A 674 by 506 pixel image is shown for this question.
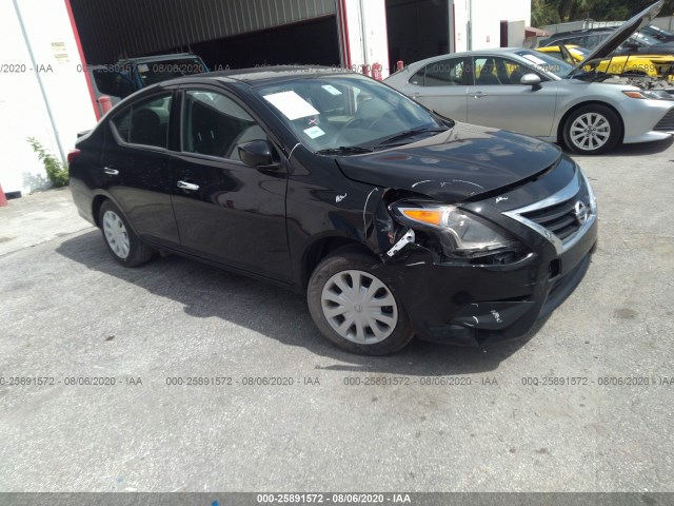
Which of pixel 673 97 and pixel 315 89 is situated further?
pixel 673 97

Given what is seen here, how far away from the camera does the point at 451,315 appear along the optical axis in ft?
9.17

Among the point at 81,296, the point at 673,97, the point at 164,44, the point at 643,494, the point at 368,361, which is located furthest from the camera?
the point at 164,44

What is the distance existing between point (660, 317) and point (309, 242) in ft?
7.29

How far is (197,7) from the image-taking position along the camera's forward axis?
60.4 feet

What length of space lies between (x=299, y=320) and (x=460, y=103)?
218 inches

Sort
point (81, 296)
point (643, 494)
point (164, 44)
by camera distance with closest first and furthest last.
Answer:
point (643, 494), point (81, 296), point (164, 44)

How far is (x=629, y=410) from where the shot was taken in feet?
8.48

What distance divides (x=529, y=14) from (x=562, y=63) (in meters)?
17.1

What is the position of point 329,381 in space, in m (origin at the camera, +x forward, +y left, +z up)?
(3.04, 0.05, -0.73)

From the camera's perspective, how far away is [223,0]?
1731 centimetres

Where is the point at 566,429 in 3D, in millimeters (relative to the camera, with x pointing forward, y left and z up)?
(2514, -1080, -832)

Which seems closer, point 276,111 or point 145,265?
point 276,111

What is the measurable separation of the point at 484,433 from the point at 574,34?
604 inches

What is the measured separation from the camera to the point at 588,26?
81.2 feet

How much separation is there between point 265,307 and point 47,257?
114 inches

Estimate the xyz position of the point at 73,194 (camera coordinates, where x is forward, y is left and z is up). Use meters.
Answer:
(5.29, 2.62, 0.58)

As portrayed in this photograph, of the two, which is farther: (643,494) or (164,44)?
(164,44)

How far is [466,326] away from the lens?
2793mm

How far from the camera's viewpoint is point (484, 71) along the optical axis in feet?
25.8

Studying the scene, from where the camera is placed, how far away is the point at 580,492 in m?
2.18

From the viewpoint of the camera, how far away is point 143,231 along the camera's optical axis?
4512mm

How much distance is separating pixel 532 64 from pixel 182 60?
6.19m
